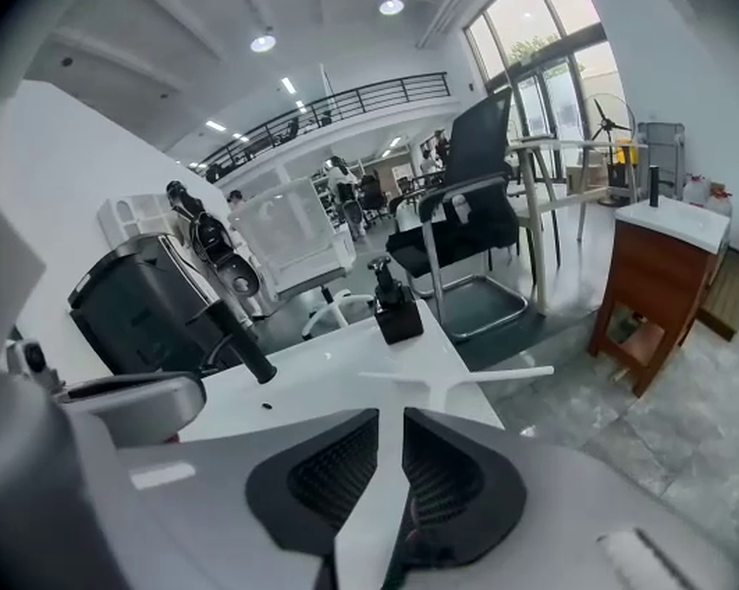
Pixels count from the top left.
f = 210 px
Query: For point (550, 363) and the blade at pixel (458, 376), how much farther from the camera is the first? Give it in cm.
Result: Along the optical axis, point (550, 363) is offset behind the blade at pixel (458, 376) by 51.5 cm.
Query: what is distance of point (393, 124) to the camera
Give it in cm.
Result: Looking through the camera, point (393, 124) is about 433.5 cm away.
Query: which one is more distant point (546, 302) or point (530, 276)
Result: Comparing point (546, 302) with point (530, 276), the object at greater depth is point (530, 276).
Query: Tell me the distance from the viewpoint to point (565, 422). Give it in cm.
Result: The picture puts point (565, 422) at a depth of 56.6 cm.
Query: Depth comparison between point (494, 344) and point (277, 281): which is farther?
Result: Between point (494, 344) and point (277, 281), the greater distance from the camera belongs to point (277, 281).
Query: Any idea how far point (393, 124) is from the blade at pixel (458, 376)? Give it in cm.
Result: The estimated distance from the blade at pixel (458, 376) to point (393, 124) is 592.6 cm.
Query: How much is the distance from point (494, 344) to point (530, 276)? Give it in cm.
Result: The real-world distance between point (494, 344) and point (530, 276) is approximately 63.0 cm.
